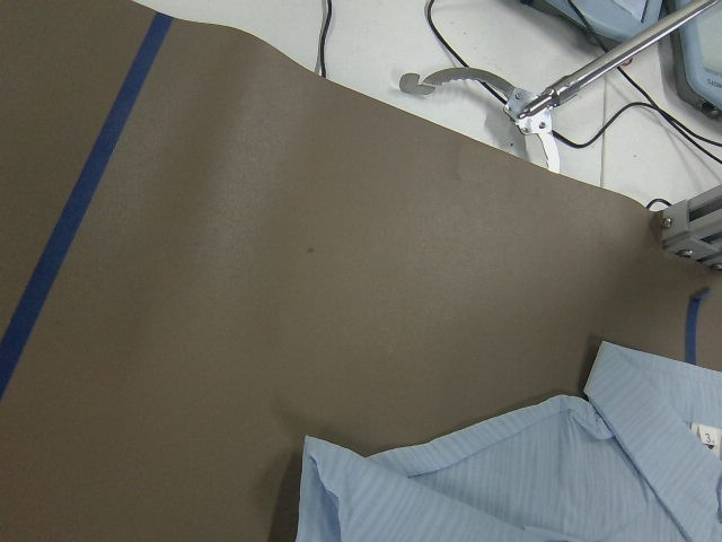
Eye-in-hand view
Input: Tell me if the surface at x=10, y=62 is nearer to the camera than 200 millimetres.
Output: no
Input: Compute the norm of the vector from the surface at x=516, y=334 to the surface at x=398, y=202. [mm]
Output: 110 millimetres
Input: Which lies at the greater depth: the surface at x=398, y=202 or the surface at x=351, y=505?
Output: the surface at x=398, y=202
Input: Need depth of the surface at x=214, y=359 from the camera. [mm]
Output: 264 millimetres
